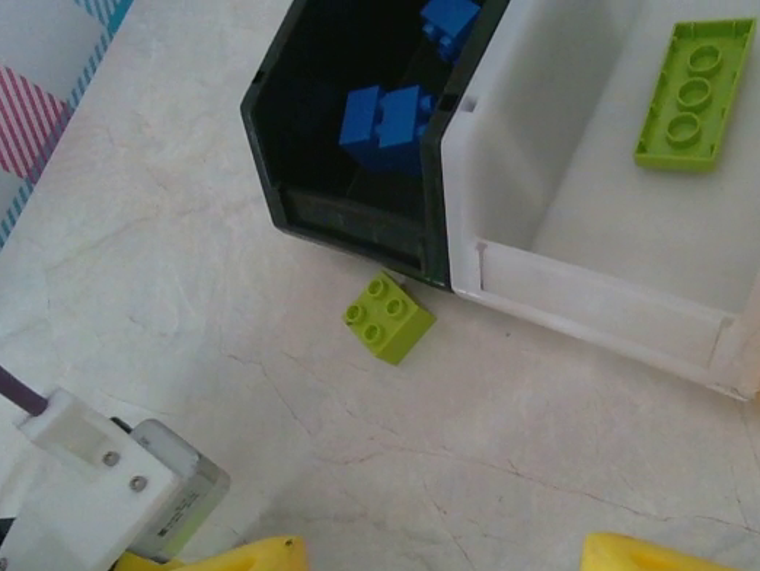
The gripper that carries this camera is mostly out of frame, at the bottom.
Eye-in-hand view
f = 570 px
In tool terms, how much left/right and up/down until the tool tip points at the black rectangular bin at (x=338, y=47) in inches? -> 2.0 inches to the left, 3.2 inches up
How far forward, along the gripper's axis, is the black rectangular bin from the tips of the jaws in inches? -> roughly 10.2 inches
